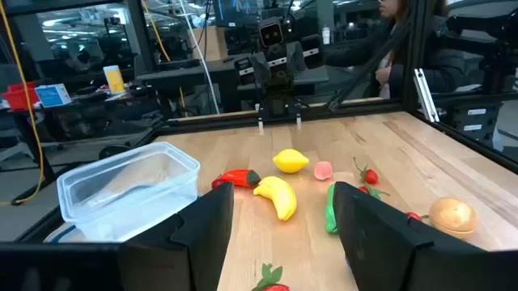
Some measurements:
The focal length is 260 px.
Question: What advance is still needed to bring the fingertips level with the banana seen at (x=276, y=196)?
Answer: Roughly 23.2 centimeters.

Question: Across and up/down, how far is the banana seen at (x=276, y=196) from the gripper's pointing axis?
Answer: Right 1.0 centimeters, down 13.8 centimeters.

